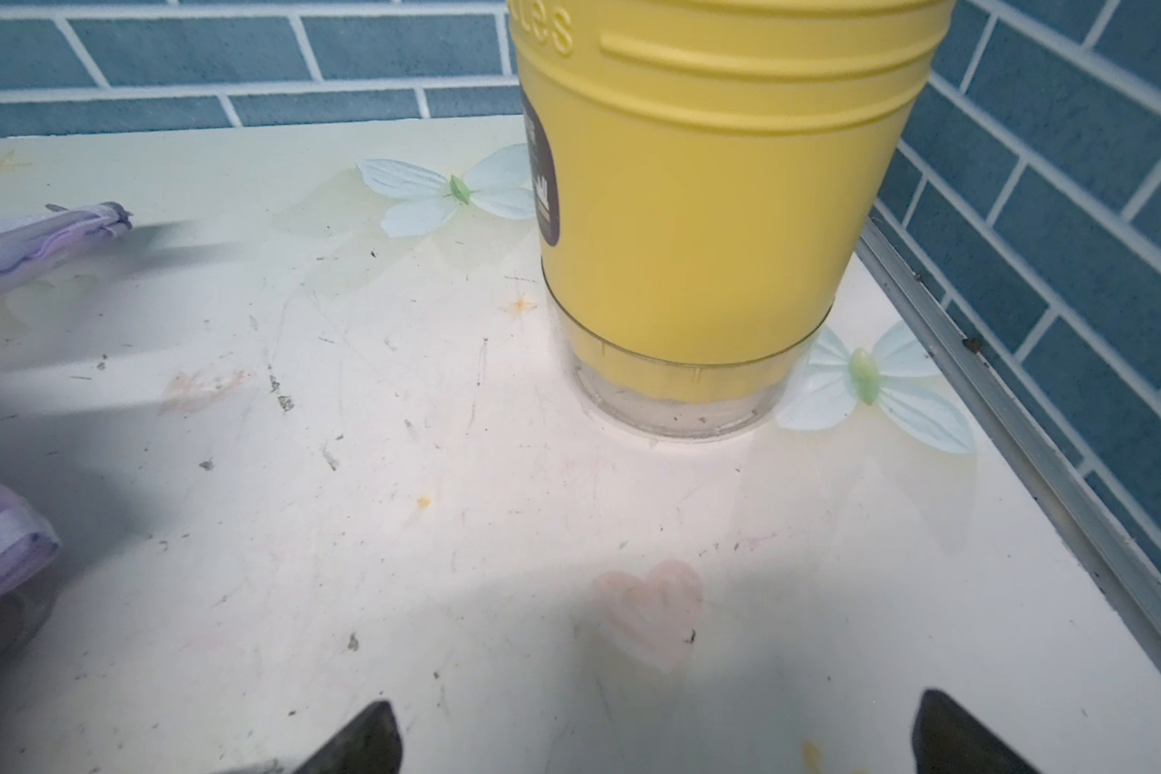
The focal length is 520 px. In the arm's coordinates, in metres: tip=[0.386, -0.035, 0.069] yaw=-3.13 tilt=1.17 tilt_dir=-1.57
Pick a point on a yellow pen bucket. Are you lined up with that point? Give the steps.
Yellow pen bucket: pixel (703, 167)
Spot straight below the gripper: (637, 769)
Gap right in the picture ≈ 0.011 m
Gap up in the picture ≈ 0.092 m
Picture right, in the arm's axes = (cos(yaw), sin(yaw)) = (cos(-3.13), sin(-3.13)) = (-1.000, -0.012)
Picture up, in the arm's axes = (-sin(yaw), cos(yaw)) = (0.012, -1.000)
Move = gap right × picture right + gap up × picture up = 0.011 × (-1.000, -0.012) + 0.092 × (0.012, -1.000) = (-0.010, -0.092) m
Goal = tip + move = (0.386, -0.035) + (-0.010, -0.092) = (0.376, -0.127) m
Distance to move = √((-0.010)² + (-0.092)²) = 0.093 m
Lined up (within 0.02 m)? 0.093 ≥ 0.02, so no
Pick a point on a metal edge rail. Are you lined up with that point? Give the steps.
Metal edge rail: pixel (1079, 502)
Spot straight below the gripper: (637, 769)
Gap right in the picture ≈ 0.194 m
Gap up in the picture ≈ 0.101 m
Picture right, in the arm's axes = (cos(yaw), sin(yaw)) = (cos(-3.13), sin(-3.13)) = (-1.000, -0.012)
Picture up, in the arm's axes = (-sin(yaw), cos(yaw)) = (0.012, -1.000)
Move = gap right × picture right + gap up × picture up = 0.194 × (-1.000, -0.012) + 0.101 × (0.012, -1.000) = (-0.193, -0.103) m
Goal = tip + move = (0.386, -0.035) + (-0.193, -0.103) = (0.193, -0.138) m
Distance to move = √((-0.193)² + (-0.103)²) = 0.219 m
Lined up (within 0.02 m)? 0.219 ≥ 0.02, so no
